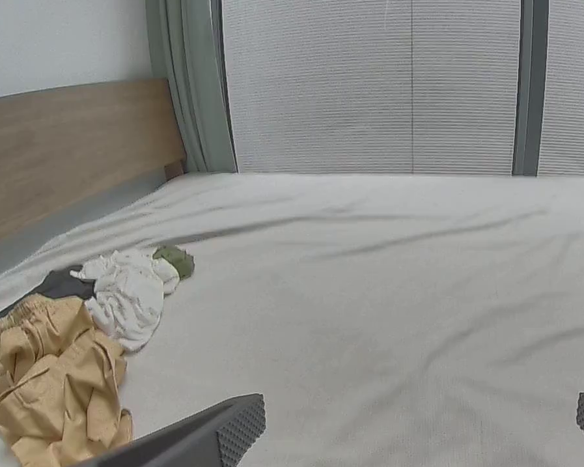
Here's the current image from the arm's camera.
Query: What's the distance between point column 502, row 333 and point column 541, row 306?
A. 2 centimeters
B. 11 centimeters
C. 1 centimeter
D. 5 centimeters
Result: B
Query: What's the distance between point column 316, row 374 and point column 286, row 176?
A. 65 centimeters
B. 38 centimeters
C. 113 centimeters
D. 197 centimeters
Result: C
Query: What's the distance between point column 228, row 335 and point column 211, row 161?
A. 71 centimeters
B. 125 centimeters
Result: B
Query: Camera-to-point column 211, row 161 range?
A. 630 centimeters
B. 168 centimeters
C. 325 centimeters
Result: B
Query: When you look at this photo, can you tell me which of the two, point column 531, row 162 or point column 228, row 335, is positioned farther away from the camera that took it?
A. point column 228, row 335
B. point column 531, row 162
Result: B
Query: the depth at point column 541, row 306?
A. 45 centimeters
B. 98 centimeters
Result: A
